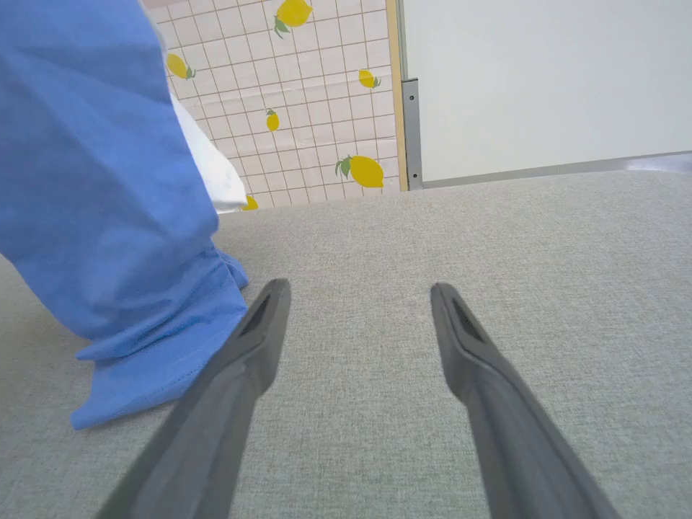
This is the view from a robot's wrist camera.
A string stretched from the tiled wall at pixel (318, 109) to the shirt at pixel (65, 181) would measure 72.3 cm.
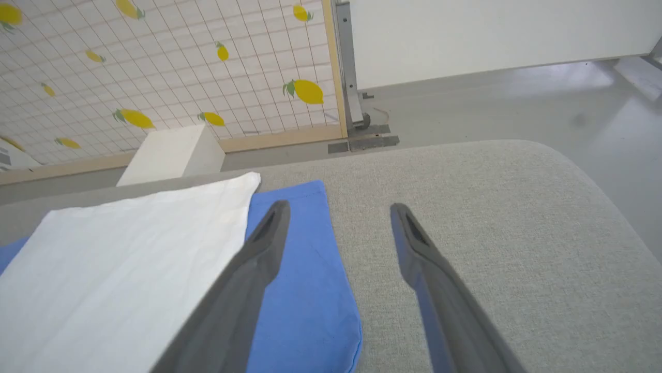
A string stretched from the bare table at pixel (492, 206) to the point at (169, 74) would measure 86.4 cm.
